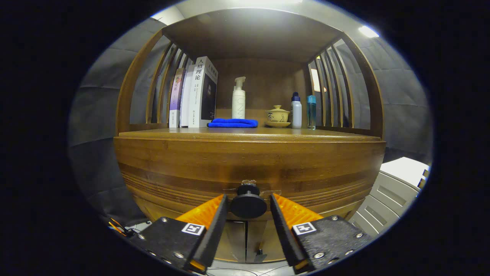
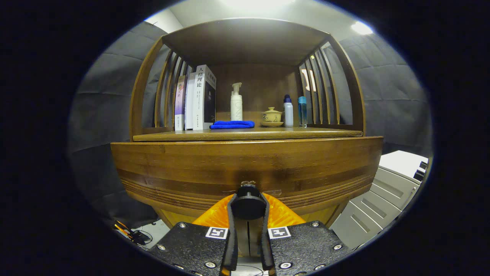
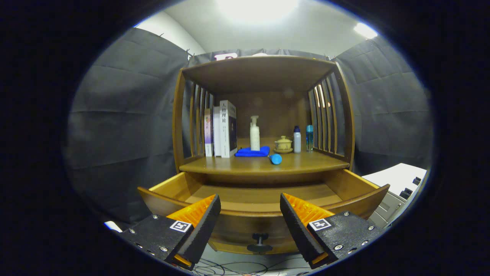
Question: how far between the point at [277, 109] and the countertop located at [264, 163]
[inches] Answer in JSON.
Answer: {"value_in": 15.4}

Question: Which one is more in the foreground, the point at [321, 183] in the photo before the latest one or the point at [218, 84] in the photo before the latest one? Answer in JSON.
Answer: {"value": "point at [321, 183] in the photo before the latest one"}

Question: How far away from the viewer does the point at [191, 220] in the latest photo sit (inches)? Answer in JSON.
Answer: {"value_in": 3.2}

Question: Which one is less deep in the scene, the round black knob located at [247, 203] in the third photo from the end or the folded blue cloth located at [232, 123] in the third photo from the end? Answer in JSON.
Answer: {"value": "round black knob"}

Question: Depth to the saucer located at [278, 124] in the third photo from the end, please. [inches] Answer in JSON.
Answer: {"value_in": 14.7}

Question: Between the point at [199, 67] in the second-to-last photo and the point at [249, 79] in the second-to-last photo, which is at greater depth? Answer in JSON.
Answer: {"value": "point at [249, 79] in the second-to-last photo"}

